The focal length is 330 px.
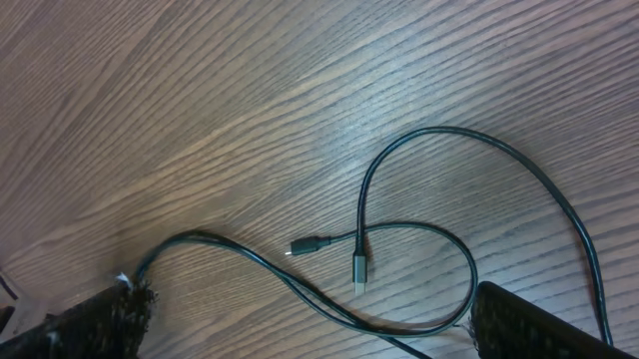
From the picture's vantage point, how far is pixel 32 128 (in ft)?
1.234

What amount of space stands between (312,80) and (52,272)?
0.412m

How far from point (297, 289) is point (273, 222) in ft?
0.211

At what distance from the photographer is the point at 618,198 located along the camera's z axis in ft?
0.675

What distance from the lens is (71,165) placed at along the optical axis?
0.364m

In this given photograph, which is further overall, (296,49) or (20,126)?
(20,126)

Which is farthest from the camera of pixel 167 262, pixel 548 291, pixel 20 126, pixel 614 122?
pixel 20 126

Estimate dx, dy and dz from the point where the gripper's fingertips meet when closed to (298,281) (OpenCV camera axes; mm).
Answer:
(-16, 58, 194)

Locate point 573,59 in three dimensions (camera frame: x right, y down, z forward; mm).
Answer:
(162, -75, 202)

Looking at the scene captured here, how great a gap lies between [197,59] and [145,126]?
89 millimetres

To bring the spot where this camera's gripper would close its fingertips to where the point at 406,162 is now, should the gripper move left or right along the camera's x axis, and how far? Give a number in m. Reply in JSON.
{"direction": "right", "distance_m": 0.068}

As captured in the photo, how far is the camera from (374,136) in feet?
0.819

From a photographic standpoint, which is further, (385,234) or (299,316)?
(299,316)

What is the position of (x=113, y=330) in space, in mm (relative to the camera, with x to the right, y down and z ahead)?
(-50, 38, 79)

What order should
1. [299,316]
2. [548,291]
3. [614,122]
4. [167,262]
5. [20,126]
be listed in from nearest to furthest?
1. [614,122]
2. [548,291]
3. [299,316]
4. [167,262]
5. [20,126]

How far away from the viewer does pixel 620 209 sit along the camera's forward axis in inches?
8.12

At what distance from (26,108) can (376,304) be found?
44.5 centimetres

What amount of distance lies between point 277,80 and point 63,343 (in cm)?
23.5

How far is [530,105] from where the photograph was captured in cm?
21.3

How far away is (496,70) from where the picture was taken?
0.711 ft

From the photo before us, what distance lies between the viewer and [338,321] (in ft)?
0.923

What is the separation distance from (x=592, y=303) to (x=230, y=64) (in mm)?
328

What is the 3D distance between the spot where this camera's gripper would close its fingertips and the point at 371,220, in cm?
17.2

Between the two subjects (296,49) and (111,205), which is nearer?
(296,49)

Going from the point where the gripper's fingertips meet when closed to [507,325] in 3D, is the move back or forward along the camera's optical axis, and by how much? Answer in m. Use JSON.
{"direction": "back", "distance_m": 0.017}

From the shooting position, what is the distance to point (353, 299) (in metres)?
0.276

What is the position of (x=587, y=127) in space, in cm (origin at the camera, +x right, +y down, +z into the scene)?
(17.3, -3.2, 20.5)
